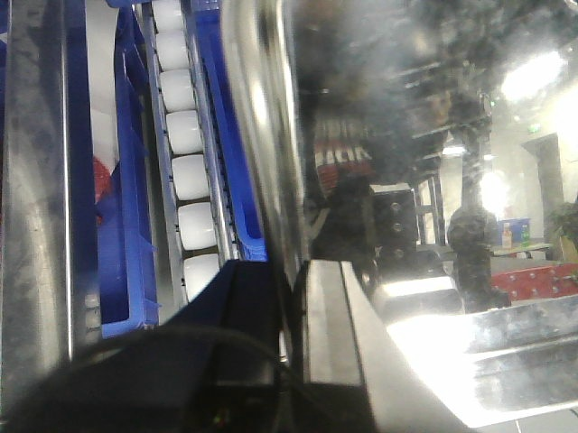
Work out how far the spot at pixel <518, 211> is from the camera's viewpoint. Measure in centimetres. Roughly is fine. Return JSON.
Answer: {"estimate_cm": 22}
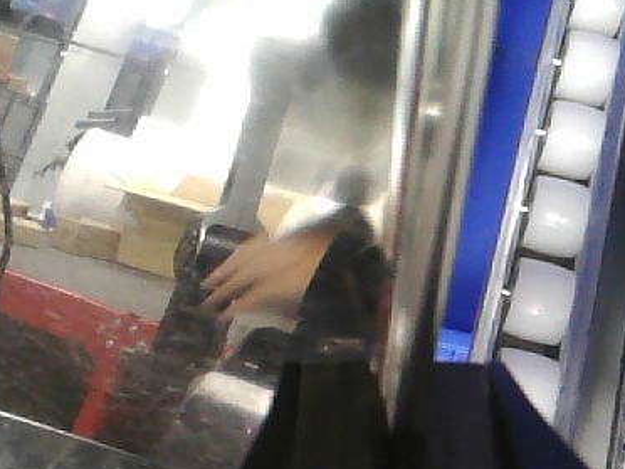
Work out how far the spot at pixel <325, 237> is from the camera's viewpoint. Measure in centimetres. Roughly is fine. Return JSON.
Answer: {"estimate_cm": 14}
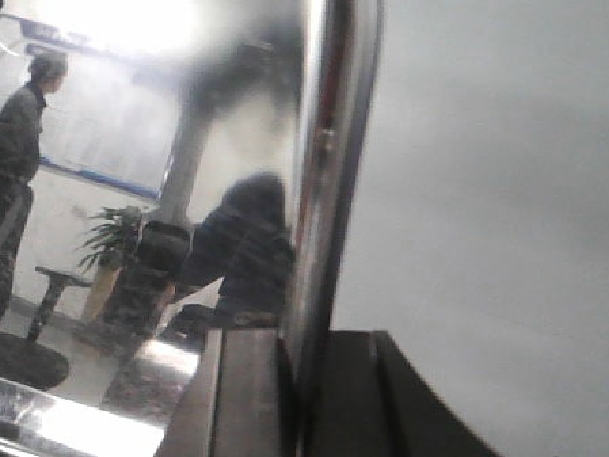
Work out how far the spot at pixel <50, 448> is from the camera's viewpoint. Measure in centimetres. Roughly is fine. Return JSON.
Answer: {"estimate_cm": 22}
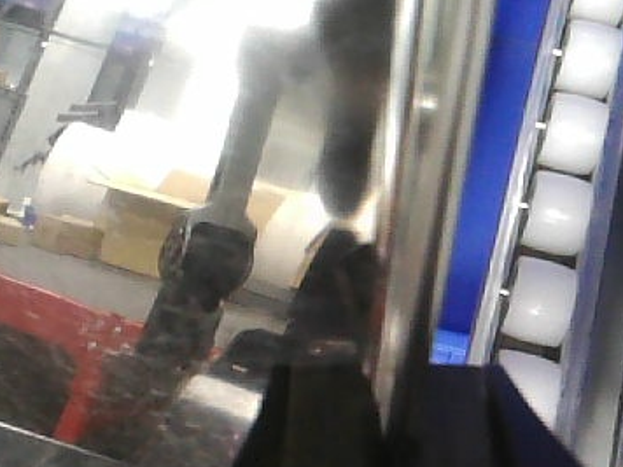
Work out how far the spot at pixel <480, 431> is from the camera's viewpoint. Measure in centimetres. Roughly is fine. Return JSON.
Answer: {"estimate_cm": 10}
